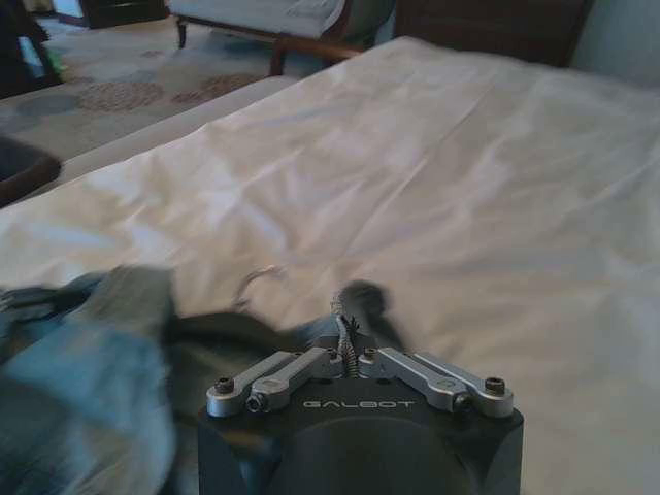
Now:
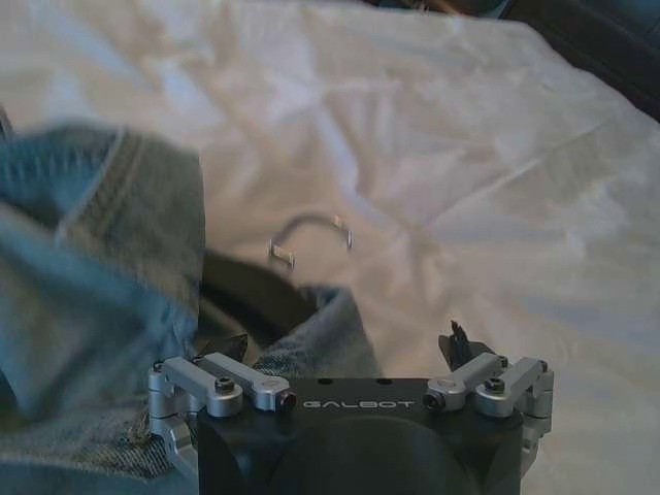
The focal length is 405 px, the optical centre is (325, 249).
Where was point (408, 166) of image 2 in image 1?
[322, 213]
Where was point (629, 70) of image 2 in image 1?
[521, 19]
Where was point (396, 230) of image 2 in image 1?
[323, 265]
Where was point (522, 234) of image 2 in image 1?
[421, 224]
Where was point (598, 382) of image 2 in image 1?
[500, 307]
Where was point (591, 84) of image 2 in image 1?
[470, 63]
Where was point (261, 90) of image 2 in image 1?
[199, 209]
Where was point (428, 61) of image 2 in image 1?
[321, 118]
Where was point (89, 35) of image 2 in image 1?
[73, 230]
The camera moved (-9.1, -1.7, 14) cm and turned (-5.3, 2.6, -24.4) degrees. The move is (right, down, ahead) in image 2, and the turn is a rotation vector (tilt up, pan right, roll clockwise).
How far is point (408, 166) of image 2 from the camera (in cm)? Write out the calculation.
Match in image 1: (322, 213)
Lens distortion: small
With the camera's turn undone = (322, 213) rotated by (5.3, -2.6, 24.4) degrees = (327, 174)
Disparity in x = 327 - 408 = -81 px
Pixels from centre = 327 - 325 = 2 px
Depth = (focal length * move right - pixels from centre * move ahead) / disparity = (405 * (-9.1) - 2 * 14) / (-81) = (-3685.5 - 28) / (-81) = -3713.5 / (-81) = 45.8 cm
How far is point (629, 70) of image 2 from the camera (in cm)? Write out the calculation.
Match in image 1: (521, 19)
Lens distortion: small
With the camera's turn undone = (521, 19) rotated by (5.3, -2.6, 24.4) degrees = (594, 77)
Disparity in x = 594 - 629 = -35 px
Pixels from centre = 594 - 325 = 269 px
Depth = (focal length * move right - pixels from centre * move ahead) / disparity = (405 * (-9.1) - 269 * 14) / (-35) = (-3685.5 - 3766) / (-35) = -7451.5 / (-35) = 212.9 cm
